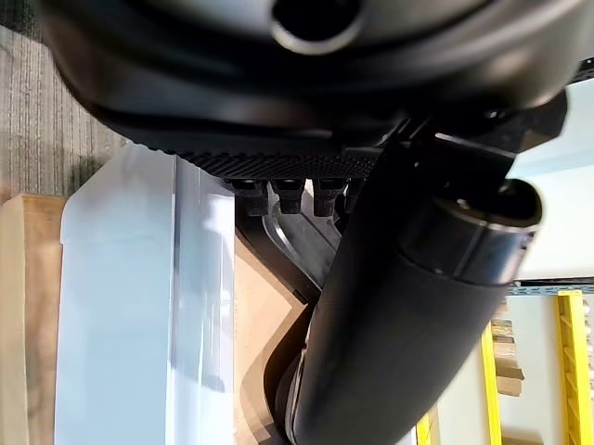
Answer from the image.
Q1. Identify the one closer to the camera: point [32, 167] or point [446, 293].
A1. Point [446, 293]

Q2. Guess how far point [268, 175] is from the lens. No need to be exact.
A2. 0.10 meters

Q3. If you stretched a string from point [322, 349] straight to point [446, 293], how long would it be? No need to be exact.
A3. 0.04 meters

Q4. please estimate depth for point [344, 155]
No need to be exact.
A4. 0.07 meters

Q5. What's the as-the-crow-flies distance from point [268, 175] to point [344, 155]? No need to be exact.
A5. 0.04 meters

